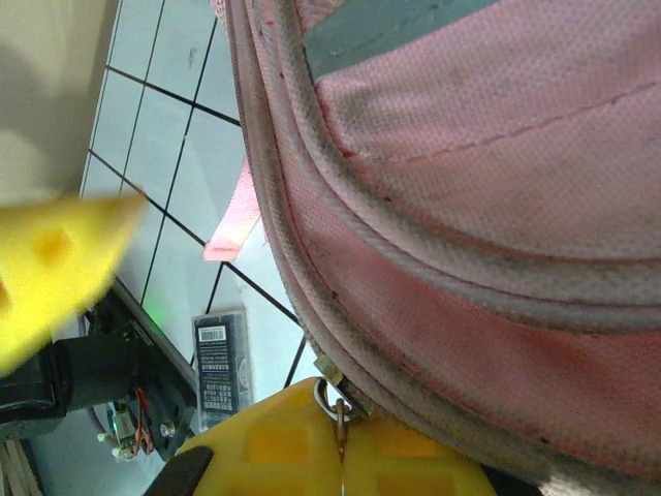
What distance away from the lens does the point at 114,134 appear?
0.448 m

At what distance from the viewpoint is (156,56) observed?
392 millimetres

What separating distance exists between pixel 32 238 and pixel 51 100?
1.872 feet

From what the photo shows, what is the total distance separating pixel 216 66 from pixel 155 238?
16.5 cm

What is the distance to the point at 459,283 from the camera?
8.0cm

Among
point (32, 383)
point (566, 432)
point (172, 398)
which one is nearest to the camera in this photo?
point (566, 432)

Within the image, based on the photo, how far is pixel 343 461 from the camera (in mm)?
61

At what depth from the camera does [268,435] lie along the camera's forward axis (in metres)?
0.071

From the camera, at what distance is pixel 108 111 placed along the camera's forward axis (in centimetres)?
46.0

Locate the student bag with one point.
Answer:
(497, 206)

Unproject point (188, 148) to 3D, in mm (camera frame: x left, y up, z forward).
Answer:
(122, 90, 351)

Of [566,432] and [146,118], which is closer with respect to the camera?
[566,432]

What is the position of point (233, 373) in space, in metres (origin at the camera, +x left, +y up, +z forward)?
(0.067, -0.085, 0.285)

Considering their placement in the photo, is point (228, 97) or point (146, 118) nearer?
point (228, 97)

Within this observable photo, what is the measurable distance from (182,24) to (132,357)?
0.304 meters

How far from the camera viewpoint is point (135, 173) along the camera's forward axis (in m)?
0.412

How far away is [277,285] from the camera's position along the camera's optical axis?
0.905 ft

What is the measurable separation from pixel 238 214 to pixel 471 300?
0.230 meters
